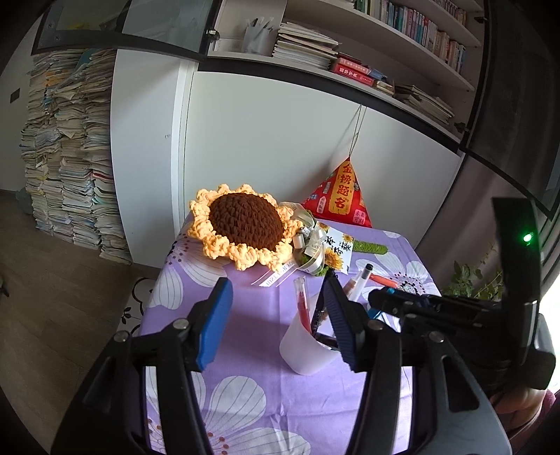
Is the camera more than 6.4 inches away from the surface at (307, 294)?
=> yes
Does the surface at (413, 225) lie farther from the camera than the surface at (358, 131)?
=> yes
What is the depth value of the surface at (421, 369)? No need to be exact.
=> 2 inches
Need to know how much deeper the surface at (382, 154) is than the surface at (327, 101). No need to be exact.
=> 4 inches
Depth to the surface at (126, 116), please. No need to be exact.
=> 17 inches
